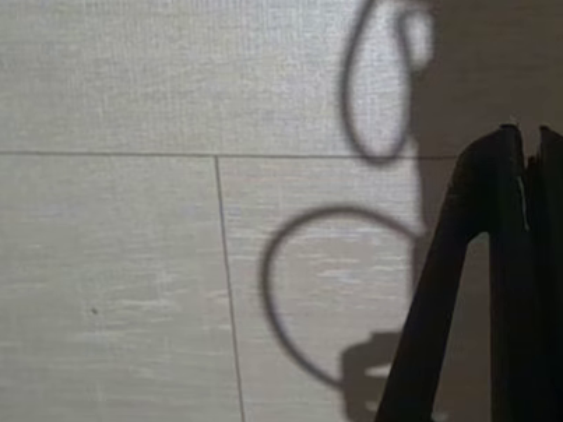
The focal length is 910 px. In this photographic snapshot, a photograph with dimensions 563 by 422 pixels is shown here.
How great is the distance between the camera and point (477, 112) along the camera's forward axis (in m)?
0.461

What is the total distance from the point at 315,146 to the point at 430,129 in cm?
6.2

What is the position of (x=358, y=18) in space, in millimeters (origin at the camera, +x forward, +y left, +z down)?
(454, -39, -96)

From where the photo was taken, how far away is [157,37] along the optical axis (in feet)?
1.568

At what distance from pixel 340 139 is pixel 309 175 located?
0.087ft

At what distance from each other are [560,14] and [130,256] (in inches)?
10.57

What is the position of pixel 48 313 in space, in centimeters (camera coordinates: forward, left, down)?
(55.7, 13.0, 5.8)

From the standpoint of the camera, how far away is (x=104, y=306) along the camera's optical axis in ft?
1.798

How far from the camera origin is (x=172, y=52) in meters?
0.480

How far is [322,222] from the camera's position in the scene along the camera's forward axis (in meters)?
0.501

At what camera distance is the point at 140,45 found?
18.96 inches

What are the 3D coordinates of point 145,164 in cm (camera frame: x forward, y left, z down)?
(50.7, 6.9, -2.5)

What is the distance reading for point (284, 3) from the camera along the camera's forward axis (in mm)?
458

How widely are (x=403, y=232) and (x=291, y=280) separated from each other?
0.228 feet

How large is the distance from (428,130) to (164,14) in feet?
0.474

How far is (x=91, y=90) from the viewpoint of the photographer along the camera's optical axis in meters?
0.497

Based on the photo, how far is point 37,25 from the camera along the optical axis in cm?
48.9
